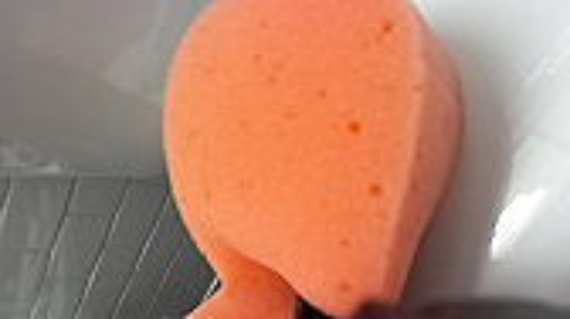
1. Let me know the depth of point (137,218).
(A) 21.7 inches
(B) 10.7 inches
A
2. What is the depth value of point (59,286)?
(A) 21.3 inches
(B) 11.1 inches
A
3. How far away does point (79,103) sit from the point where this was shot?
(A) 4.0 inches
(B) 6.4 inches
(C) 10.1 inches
C
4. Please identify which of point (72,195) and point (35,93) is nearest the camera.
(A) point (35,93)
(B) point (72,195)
A
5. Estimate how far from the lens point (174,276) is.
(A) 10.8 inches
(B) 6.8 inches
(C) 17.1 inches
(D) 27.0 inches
D
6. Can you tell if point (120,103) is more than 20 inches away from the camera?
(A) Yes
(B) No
B
